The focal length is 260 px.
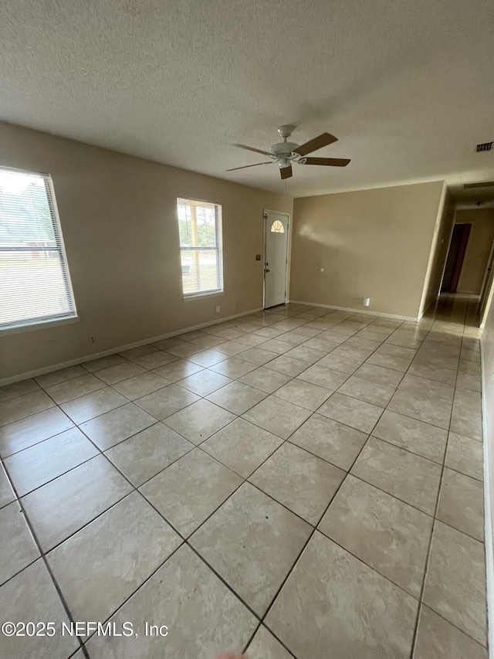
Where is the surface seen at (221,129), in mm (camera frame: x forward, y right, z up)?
(2555, -251, 1942)

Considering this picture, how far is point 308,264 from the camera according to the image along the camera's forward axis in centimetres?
618

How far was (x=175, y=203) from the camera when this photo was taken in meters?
3.86

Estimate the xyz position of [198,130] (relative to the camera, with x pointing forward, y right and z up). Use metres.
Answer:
(2.58, -0.47, 1.95)

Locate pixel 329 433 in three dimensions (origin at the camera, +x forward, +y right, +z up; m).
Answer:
(2.04, 0.64, -0.80)

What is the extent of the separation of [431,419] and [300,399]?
42.1 inches

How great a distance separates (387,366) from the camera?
314 centimetres

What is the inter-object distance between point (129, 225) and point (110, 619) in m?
3.56

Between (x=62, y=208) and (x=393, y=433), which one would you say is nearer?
(x=393, y=433)

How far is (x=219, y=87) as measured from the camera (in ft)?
6.21

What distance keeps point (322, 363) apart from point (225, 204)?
321 centimetres

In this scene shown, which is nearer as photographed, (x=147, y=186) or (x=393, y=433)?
(x=393, y=433)

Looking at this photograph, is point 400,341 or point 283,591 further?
point 400,341

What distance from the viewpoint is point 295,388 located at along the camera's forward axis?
268cm

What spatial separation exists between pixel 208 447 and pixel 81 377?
1912 mm

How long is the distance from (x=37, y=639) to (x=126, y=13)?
9.01 feet

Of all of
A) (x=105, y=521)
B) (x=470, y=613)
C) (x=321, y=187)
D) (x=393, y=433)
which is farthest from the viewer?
(x=321, y=187)

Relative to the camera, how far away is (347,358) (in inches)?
132

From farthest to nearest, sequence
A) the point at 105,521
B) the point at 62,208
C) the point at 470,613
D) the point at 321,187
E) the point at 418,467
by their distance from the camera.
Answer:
the point at 321,187 → the point at 62,208 → the point at 418,467 → the point at 105,521 → the point at 470,613

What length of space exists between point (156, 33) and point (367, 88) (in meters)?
1.43

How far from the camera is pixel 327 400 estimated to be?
2457mm

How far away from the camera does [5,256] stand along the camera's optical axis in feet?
8.45

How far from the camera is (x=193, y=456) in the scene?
183 centimetres
